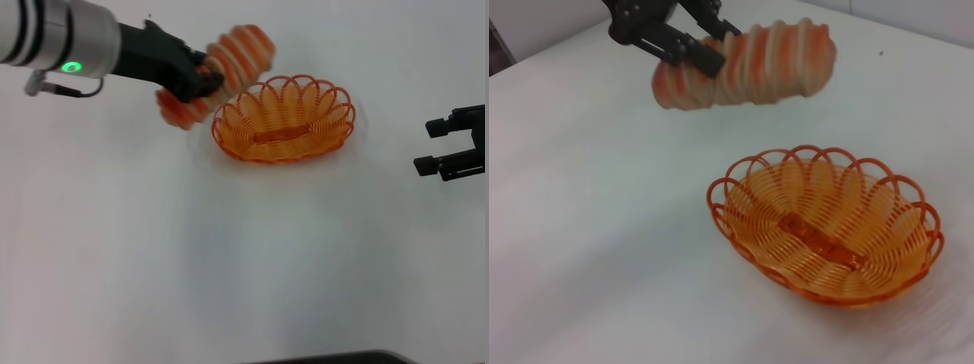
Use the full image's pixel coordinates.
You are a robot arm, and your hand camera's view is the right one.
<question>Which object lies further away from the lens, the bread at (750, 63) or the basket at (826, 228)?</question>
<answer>The basket is further away.</answer>
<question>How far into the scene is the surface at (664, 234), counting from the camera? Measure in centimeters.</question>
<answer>The depth is 41.7 centimetres.</answer>
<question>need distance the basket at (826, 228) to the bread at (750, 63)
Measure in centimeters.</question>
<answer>I get 14.8 centimetres.</answer>
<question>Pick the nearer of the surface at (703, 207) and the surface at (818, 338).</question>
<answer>The surface at (818, 338) is nearer.</answer>
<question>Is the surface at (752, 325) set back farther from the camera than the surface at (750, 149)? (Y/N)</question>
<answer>N</answer>
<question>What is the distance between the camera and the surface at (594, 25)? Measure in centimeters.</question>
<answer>Roughly 89.6 centimetres from the viewpoint.</answer>
